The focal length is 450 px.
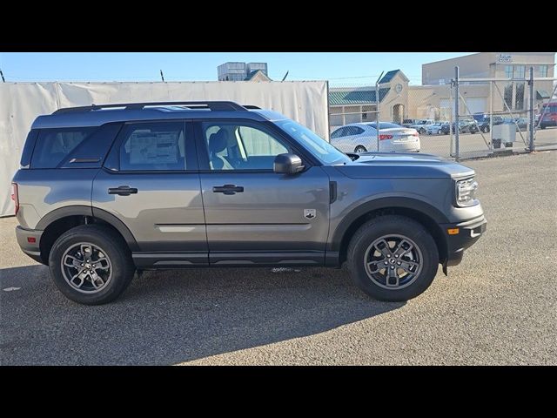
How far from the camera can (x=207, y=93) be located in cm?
1002

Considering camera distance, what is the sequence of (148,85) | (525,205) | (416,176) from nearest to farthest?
1. (416,176)
2. (525,205)
3. (148,85)

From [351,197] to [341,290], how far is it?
107 cm

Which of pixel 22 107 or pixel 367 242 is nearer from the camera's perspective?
pixel 367 242

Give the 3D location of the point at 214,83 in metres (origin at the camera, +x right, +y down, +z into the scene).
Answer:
(-1.43, -2.80, 9.95)

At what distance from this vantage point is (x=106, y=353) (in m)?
3.59

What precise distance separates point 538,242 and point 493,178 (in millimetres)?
5710

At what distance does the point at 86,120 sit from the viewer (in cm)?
462

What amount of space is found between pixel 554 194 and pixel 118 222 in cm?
827

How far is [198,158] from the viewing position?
445cm

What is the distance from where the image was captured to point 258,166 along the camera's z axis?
14.5 feet

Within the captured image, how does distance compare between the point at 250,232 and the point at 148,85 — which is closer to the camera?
the point at 250,232

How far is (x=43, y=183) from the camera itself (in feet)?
14.8

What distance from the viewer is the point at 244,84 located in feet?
33.6

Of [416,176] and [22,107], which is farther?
[22,107]

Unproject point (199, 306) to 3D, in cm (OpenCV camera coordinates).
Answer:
(-79, 98, 447)

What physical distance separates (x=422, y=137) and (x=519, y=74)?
89.9ft

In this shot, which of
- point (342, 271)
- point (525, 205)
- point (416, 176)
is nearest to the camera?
point (416, 176)

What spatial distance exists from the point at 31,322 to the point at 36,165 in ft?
5.16

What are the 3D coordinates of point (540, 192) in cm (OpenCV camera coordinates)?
(537, -35, 913)

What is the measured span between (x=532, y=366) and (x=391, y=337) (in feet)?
3.30

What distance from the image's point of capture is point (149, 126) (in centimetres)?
456

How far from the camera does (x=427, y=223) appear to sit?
4355mm
